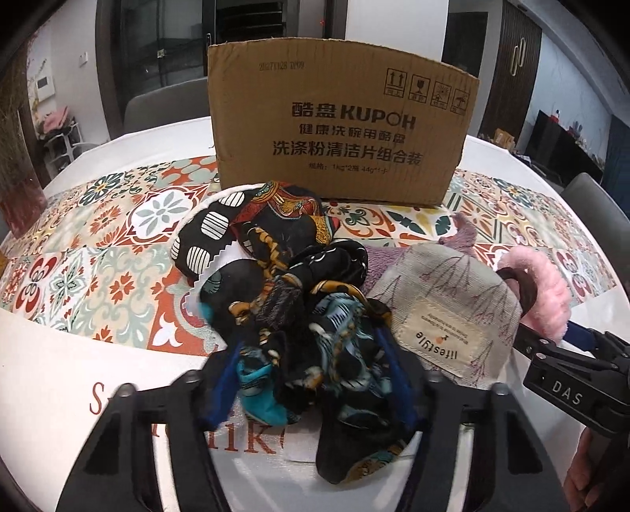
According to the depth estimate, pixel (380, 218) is 22 centimeters from the camera.
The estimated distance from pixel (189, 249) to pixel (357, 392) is 12 centimeters.
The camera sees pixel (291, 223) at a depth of 14 centimeters.
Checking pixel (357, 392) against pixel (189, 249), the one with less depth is pixel (357, 392).
